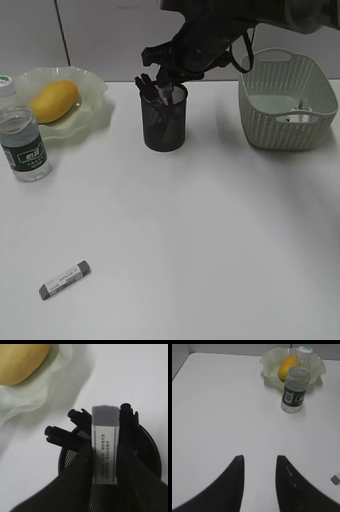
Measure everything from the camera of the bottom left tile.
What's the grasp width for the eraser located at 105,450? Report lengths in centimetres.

1.5cm.

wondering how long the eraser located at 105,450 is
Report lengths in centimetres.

5.1cm.

